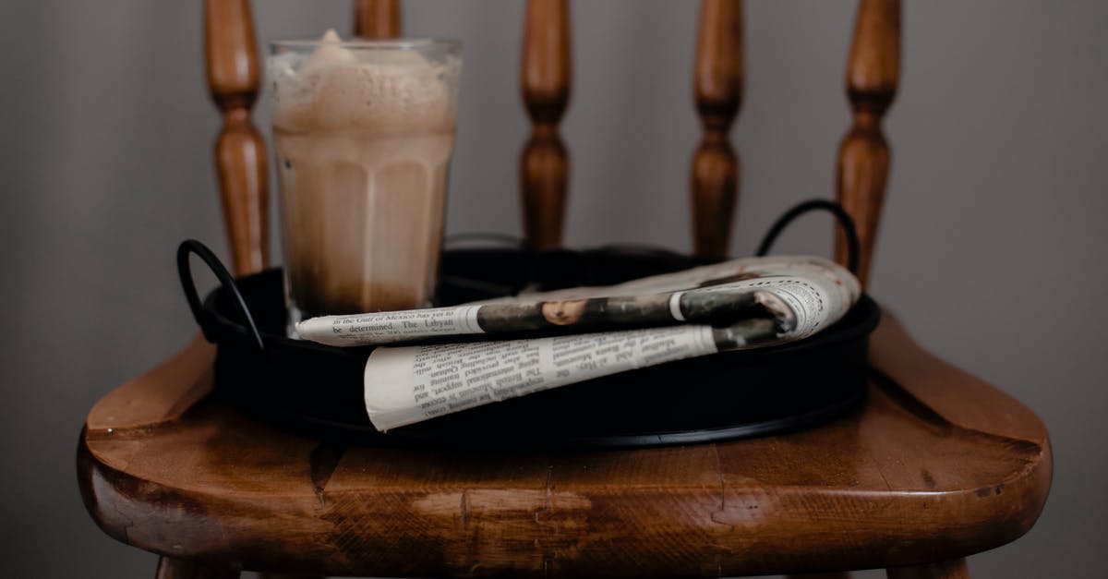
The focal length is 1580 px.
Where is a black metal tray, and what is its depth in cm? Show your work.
Location: (538, 416)
Edges: (217, 355), (860, 382)
Size in the image = sqrt((860 - 217)^2 + (382 - 355)^2) = 644 px
Actual size: about 28.6 cm
Distance from the camera = focal length * actual size / size in the image = 1580 * 28.6 / 644 = 70.2 cm
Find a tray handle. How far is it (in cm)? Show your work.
Location: (222, 281)
Edges: (181, 242), (258, 351)
Size in the image = sqrt((258 - 181)^2 + (351 - 242)^2) = 133 px
Actual size: about 6.4 cm
Distance from the camera = focal length * actual size / size in the image = 1580 * 6.4 / 133 = 76.0 cm
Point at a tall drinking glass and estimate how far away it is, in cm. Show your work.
Location: (362, 169)
Edges: (354, 313), (369, 42)
Size in the image = sqrt((369 - 354)^2 + (313 - 42)^2) = 271 px
Actual size: about 13.6 cm
Distance from the camera = focal length * actual size / size in the image = 1580 * 13.6 / 271 = 79.3 cm
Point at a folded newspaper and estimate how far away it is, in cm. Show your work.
Location: (581, 331)
Edges: (301, 336), (860, 287)
Size in the image = sqrt((860 - 301)^2 + (336 - 287)^2) = 561 px
Actual size: about 23.4 cm
Distance from the camera = focal length * actual size / size in the image = 1580 * 23.4 / 561 = 65.9 cm
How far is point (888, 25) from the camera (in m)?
0.990
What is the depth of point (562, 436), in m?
0.684
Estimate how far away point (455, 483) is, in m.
0.656
